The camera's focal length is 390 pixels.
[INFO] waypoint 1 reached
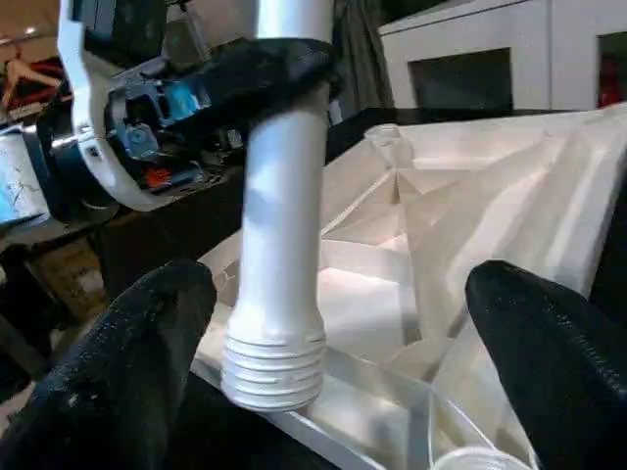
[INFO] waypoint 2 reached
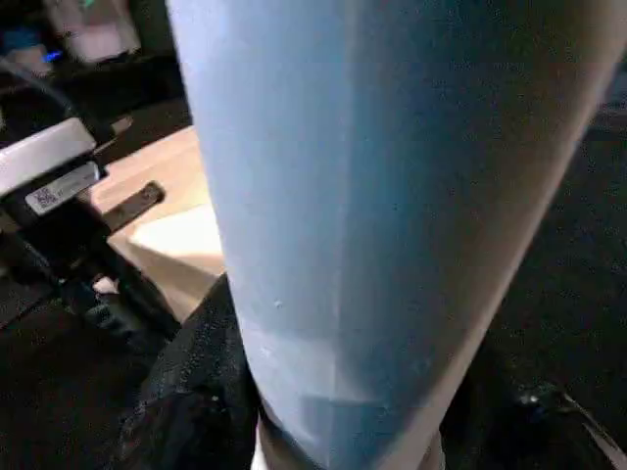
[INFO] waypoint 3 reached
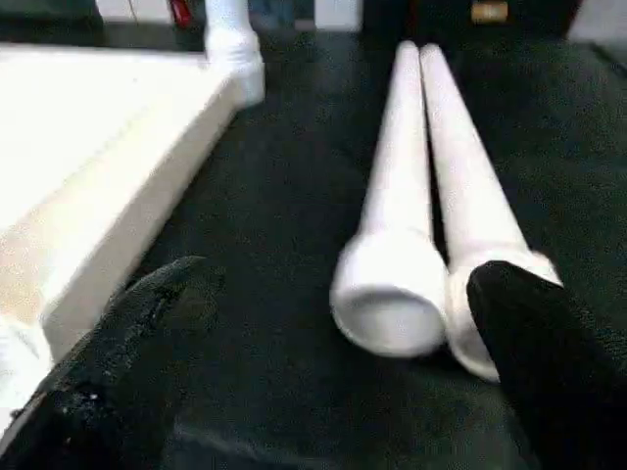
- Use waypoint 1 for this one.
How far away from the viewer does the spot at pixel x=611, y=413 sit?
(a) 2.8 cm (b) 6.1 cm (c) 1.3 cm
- (b) 6.1 cm
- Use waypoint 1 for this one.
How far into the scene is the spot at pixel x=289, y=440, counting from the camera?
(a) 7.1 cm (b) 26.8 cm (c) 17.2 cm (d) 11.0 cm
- (b) 26.8 cm
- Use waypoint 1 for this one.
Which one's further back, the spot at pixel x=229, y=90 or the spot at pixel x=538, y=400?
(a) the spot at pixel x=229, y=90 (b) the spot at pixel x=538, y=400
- (a) the spot at pixel x=229, y=90
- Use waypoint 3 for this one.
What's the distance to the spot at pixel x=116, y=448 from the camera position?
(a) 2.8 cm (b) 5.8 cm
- (b) 5.8 cm
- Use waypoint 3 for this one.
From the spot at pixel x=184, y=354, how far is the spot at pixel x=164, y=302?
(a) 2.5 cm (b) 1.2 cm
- (b) 1.2 cm
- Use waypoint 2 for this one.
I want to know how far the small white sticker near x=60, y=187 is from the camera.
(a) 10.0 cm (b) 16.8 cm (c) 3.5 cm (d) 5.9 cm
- (b) 16.8 cm
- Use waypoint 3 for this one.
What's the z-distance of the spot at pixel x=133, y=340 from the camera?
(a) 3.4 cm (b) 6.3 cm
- (b) 6.3 cm
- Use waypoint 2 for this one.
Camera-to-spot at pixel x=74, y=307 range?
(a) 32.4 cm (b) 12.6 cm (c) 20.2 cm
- (c) 20.2 cm
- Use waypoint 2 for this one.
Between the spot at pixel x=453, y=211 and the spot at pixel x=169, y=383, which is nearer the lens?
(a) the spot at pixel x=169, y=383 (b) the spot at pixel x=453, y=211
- (b) the spot at pixel x=453, y=211
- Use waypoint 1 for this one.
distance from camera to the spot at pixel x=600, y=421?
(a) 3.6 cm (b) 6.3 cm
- (b) 6.3 cm
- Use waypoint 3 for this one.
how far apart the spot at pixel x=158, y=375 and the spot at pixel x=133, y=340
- 0.9 cm
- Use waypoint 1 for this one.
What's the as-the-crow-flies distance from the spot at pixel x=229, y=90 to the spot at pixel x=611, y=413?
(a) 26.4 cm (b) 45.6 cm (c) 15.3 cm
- (c) 15.3 cm
